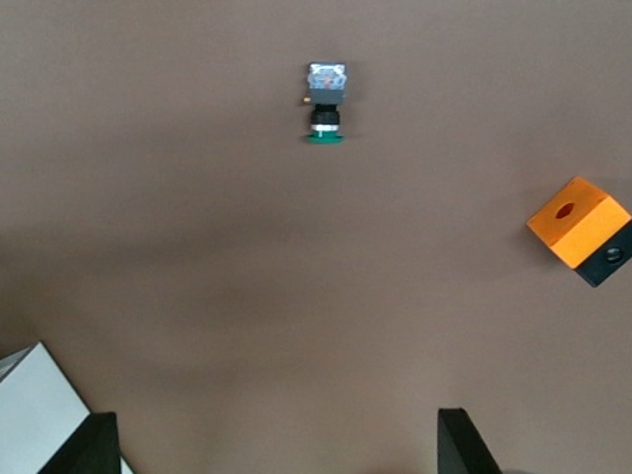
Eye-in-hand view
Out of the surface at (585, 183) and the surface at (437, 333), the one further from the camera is the surface at (437, 333).
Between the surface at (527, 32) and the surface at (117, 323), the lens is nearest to the surface at (527, 32).
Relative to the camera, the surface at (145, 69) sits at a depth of 54.6 centimeters.
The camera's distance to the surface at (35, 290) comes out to 64.4 centimeters.
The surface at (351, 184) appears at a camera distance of 57.9 centimeters.
